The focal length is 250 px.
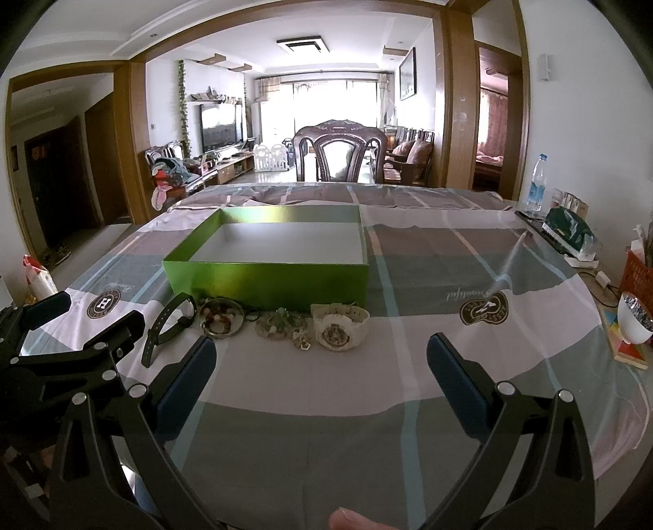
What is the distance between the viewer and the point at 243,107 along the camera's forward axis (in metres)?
4.773

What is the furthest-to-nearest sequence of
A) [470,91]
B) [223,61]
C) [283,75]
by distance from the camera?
1. [283,75]
2. [223,61]
3. [470,91]

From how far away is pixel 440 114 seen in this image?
1.886 metres

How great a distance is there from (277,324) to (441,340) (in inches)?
8.94

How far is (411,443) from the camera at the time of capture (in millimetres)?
168

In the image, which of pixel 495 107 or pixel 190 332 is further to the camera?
pixel 495 107

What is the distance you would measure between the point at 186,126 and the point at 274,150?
6.293 ft

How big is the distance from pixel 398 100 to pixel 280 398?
5.697 metres

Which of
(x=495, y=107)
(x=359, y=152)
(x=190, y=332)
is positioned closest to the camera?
(x=190, y=332)

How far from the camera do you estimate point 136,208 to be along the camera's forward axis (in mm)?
2717

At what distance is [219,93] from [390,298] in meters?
5.277

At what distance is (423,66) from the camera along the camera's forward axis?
7.747ft

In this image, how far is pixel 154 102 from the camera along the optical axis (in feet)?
7.832

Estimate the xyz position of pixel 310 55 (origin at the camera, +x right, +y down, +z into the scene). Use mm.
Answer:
(-235, -4142, 3686)

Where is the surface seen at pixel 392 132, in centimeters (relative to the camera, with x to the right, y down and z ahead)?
(140.1, -265.2, 439.0)

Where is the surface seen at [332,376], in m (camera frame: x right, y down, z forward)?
(0.010, 0.114, 0.238)

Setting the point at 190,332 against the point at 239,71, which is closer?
the point at 190,332

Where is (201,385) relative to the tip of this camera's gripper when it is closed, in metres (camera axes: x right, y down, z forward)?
(-0.051, 0.013, -0.043)

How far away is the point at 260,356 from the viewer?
0.857 feet

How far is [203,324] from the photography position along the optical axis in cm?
29.3

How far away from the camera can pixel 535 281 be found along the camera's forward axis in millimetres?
348

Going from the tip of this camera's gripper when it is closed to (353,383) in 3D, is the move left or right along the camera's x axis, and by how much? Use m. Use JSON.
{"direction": "right", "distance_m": 0.030}

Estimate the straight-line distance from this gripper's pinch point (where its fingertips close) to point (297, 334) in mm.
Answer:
166

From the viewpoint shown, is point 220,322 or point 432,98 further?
point 432,98

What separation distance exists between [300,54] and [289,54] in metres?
0.227

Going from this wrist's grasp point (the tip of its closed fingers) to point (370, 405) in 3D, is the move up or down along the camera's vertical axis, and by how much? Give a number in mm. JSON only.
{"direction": "down", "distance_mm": 96}

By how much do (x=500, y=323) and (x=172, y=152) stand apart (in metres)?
4.081
